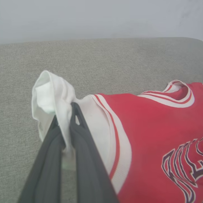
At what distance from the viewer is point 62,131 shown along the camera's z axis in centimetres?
7.3

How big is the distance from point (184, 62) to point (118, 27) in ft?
1.027

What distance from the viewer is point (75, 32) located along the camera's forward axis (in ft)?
1.707

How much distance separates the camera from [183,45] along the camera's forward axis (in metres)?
0.497

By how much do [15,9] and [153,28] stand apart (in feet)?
1.926

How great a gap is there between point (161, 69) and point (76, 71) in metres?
0.204

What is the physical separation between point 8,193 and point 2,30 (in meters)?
0.483

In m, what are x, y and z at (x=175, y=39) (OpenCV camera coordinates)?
(0.255, -0.219, 0.521)

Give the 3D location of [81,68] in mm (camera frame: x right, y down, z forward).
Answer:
(-41, -68, 281)

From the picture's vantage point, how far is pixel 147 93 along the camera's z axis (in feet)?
0.922

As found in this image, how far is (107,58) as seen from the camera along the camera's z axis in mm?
328

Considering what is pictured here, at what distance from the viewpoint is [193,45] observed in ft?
1.706

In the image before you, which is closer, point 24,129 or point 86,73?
point 24,129

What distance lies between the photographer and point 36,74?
0.239 metres

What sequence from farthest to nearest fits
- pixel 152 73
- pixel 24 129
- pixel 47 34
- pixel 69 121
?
pixel 47 34 → pixel 152 73 → pixel 24 129 → pixel 69 121

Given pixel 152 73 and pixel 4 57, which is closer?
pixel 4 57

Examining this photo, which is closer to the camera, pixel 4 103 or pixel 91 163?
pixel 91 163

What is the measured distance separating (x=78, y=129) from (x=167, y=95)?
25.4 cm

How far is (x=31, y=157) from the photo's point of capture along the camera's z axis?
0.161 metres

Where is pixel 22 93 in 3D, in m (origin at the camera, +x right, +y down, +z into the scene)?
(-0.130, -0.013, 0.208)

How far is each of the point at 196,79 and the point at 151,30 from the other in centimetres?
42.1

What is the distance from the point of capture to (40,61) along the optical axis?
0.266 meters

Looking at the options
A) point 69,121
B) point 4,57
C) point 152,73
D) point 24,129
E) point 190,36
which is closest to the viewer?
point 69,121
